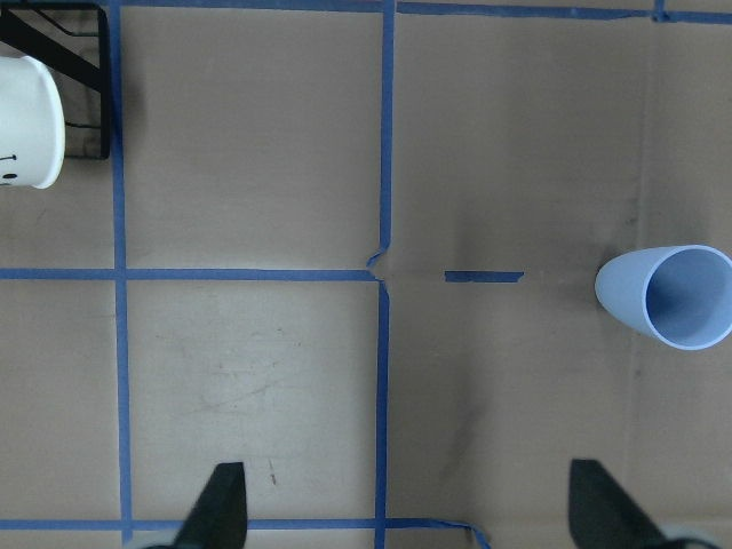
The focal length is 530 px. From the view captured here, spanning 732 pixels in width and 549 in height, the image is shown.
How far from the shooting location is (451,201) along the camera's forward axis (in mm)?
485

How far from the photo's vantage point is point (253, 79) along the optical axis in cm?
46.9

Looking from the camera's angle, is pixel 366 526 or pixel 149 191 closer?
pixel 149 191

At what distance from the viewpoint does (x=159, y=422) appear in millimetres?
493

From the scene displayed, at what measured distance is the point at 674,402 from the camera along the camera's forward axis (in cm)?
51.0

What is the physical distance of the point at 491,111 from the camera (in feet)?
1.57

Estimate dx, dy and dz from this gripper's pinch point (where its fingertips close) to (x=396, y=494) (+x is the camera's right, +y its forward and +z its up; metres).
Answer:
(0.012, 0.346, -0.153)

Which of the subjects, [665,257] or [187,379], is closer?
[665,257]

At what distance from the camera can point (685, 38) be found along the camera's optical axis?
0.48m

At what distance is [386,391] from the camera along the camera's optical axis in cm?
49.8

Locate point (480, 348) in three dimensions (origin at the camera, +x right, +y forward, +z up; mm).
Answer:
(103, 498, -70)

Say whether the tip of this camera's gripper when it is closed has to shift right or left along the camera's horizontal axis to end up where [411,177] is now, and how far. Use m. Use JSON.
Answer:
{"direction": "right", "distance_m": 0.025}

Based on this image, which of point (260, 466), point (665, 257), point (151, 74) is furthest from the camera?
point (260, 466)

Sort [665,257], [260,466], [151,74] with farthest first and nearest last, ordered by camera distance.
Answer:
[260,466], [151,74], [665,257]

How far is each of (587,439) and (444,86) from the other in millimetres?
360

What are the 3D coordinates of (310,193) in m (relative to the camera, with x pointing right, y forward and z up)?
(-0.055, 0.480, 0.073)

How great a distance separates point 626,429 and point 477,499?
0.520 ft

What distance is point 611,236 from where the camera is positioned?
0.49 m

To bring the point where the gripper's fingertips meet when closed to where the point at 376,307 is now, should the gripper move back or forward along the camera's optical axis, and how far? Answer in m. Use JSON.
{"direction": "forward", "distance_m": 0.331}

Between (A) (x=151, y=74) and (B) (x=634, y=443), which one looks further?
(B) (x=634, y=443)

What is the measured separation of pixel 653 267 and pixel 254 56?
373mm

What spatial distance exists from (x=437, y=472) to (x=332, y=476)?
0.330ft

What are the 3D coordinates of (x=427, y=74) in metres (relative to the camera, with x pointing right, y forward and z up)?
(0.050, 0.475, 0.179)

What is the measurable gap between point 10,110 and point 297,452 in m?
0.36

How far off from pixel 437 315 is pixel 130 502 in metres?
0.34

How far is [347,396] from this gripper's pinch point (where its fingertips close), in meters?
0.34

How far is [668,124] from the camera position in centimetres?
48.7
